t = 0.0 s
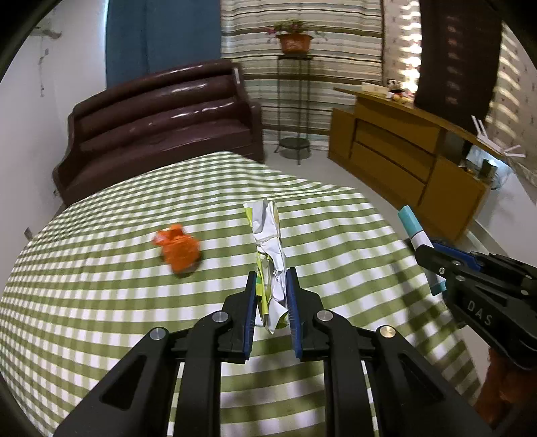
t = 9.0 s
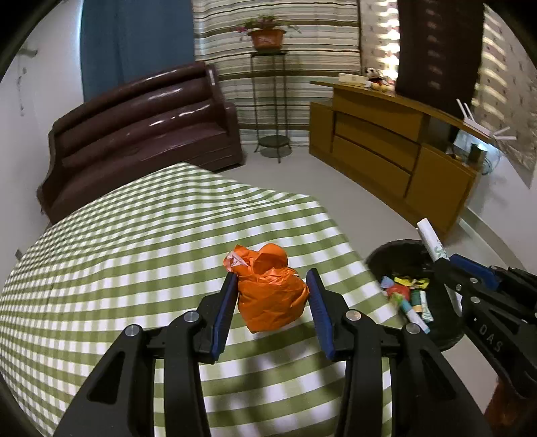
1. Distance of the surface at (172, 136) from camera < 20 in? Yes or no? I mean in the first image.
No.
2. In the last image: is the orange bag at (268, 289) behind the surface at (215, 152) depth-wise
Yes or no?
No.
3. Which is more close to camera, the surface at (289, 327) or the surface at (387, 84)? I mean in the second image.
The surface at (289, 327), it seems.
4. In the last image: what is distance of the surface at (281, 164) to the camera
Its depth is about 64.5 in.
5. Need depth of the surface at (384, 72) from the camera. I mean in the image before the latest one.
Roughly 51.5 in from the viewpoint.
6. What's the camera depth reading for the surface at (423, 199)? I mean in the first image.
Somewhere near 38.3 in.
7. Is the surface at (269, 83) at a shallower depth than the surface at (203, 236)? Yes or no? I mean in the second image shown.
No.
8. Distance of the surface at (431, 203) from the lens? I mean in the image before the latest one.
36.4 in, roughly.
